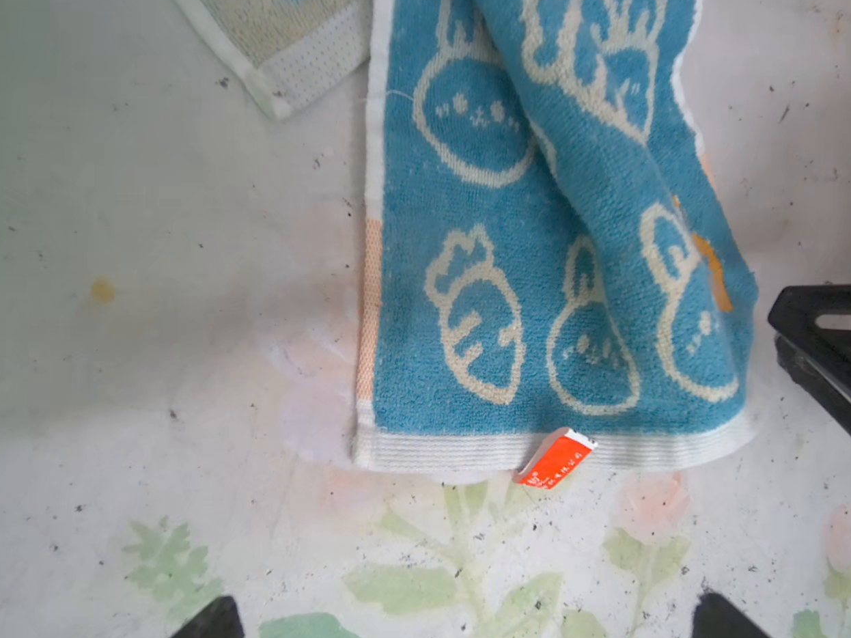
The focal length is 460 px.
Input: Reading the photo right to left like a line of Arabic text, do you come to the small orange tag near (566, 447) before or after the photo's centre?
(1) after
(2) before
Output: 2
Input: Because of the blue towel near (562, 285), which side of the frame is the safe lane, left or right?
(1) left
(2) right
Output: 1
